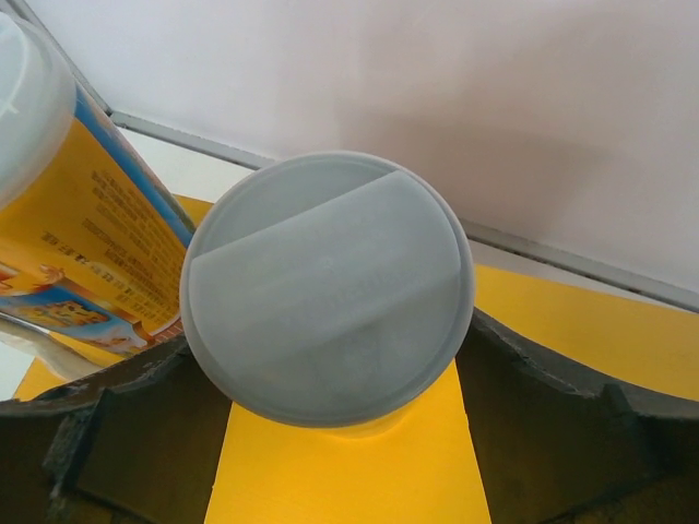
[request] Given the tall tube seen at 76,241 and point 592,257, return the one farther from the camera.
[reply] Point 592,257
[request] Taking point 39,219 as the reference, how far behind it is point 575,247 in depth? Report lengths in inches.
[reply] 19.3 inches
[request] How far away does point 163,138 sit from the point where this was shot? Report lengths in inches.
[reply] 29.0 inches
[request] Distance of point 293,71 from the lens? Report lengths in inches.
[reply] 20.0 inches
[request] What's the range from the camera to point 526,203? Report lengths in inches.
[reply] 21.7 inches
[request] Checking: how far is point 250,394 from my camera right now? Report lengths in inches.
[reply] 3.4 inches
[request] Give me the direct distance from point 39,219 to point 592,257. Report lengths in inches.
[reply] 25.3 inches
